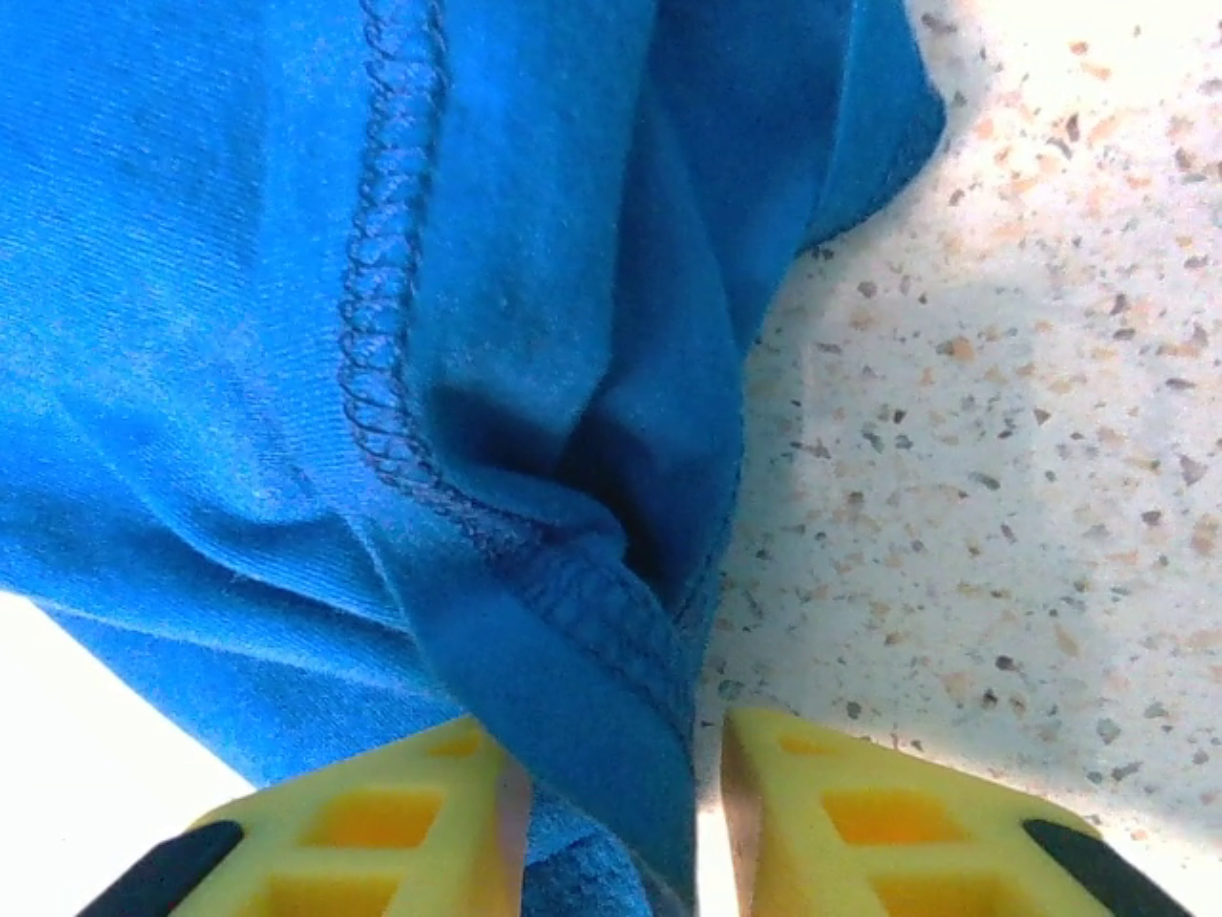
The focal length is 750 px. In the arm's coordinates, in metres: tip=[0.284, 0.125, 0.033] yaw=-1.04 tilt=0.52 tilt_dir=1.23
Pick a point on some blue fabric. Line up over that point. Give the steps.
Blue fabric: at (388, 287)
Spot straight below the gripper: (676, 680)
Error right in the picture ~ -0.010 m
Error up in the picture ~ 0.052 m
Picture right, in the arm's axes = (cos(yaw), sin(yaw)) = (cos(-1.04), sin(-1.04)) = (0.506, -0.862)
Picture up, in the arm's axes = (-sin(yaw), cos(yaw)) = (0.862, 0.506)
Move = error right * picture right + error up * picture up = -0.010 * (0.506, -0.862) + 0.052 * (0.862, 0.506) = (0.040, 0.035) m
New position = tip + move = (0.284, 0.125) + (0.040, 0.035) = (0.324, 0.160) m
Length of the move = sqrt(0.040**2 + 0.035**2) = 0.053 m
Already lined up (within 0.02 m)? 0.053 >= 0.02, so no
